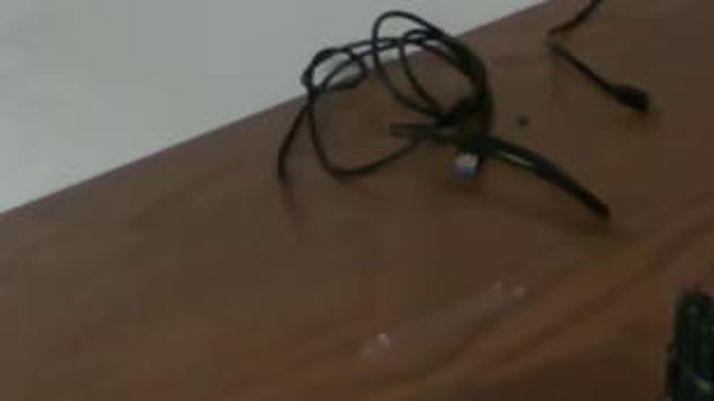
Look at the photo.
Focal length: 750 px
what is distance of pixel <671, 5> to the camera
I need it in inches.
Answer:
21.7 inches
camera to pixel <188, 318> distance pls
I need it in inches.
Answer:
17.2 inches
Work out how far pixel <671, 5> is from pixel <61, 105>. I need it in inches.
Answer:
18.6 inches
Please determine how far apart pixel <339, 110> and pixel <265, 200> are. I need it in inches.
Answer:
4.4 inches
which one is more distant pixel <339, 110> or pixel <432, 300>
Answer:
pixel <339, 110>
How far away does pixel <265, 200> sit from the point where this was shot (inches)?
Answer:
20.3 inches
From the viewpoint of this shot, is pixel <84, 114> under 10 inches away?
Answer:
no
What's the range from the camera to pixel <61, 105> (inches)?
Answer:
23.4 inches
